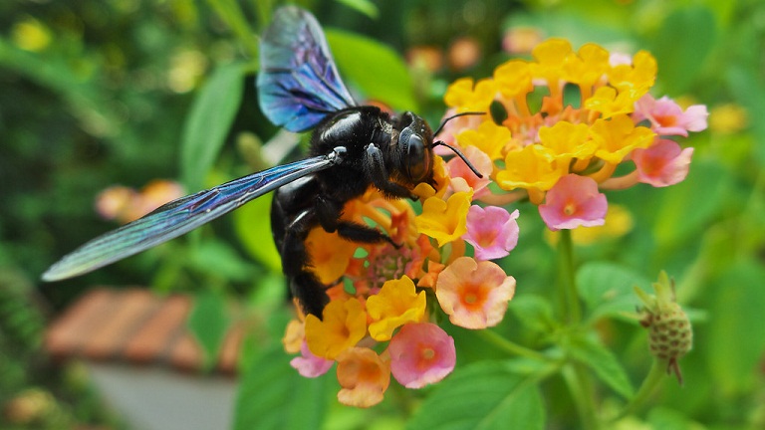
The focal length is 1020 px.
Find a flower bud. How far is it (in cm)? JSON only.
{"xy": [665, 324], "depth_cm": 9.3}
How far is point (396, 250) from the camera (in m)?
0.099
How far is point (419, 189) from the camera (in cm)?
9.5
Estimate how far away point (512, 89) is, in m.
0.104
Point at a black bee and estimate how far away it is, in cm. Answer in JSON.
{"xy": [297, 183], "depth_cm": 10.1}
